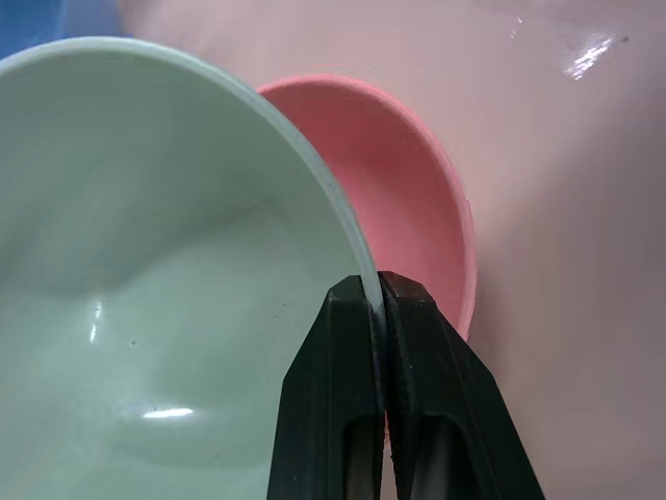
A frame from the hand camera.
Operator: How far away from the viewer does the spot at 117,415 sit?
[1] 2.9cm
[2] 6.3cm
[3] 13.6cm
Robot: 3
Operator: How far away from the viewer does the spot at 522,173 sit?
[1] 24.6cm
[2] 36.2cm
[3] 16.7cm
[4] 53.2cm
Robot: 3
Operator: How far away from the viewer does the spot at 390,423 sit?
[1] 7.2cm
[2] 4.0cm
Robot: 1
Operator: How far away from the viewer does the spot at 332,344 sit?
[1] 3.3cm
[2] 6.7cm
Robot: 2
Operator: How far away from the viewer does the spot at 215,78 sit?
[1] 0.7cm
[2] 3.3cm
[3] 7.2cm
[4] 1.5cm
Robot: 3
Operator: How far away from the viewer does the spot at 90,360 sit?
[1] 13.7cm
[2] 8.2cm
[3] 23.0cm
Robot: 1
